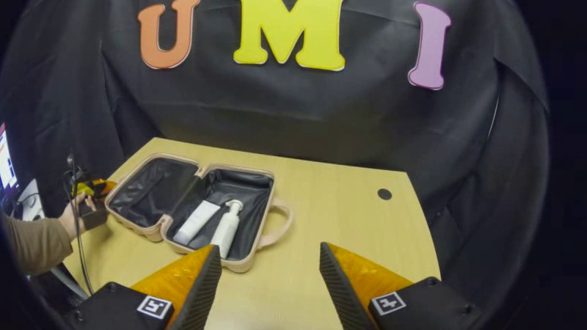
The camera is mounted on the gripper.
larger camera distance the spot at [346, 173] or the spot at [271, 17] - the spot at [346, 173]
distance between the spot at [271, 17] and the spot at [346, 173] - 66.3 centimeters
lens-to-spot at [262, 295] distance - 44.9 centimeters
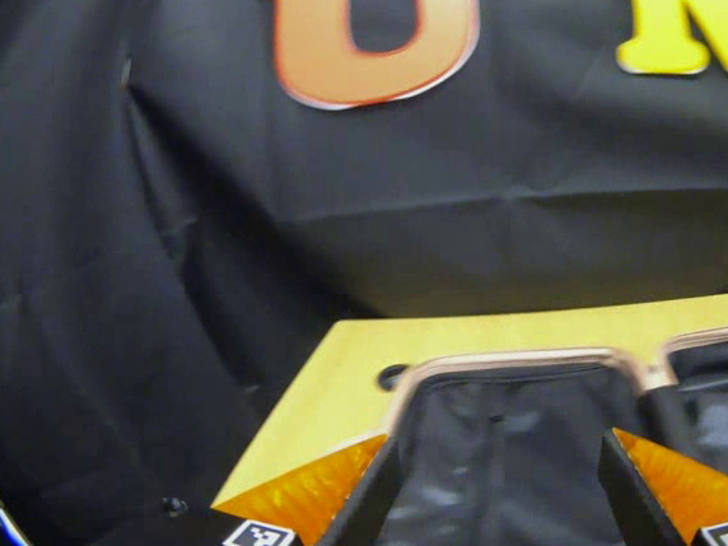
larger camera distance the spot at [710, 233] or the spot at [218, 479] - the spot at [218, 479]
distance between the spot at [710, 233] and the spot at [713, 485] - 46.1 centimeters
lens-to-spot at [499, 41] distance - 36.4 centimeters
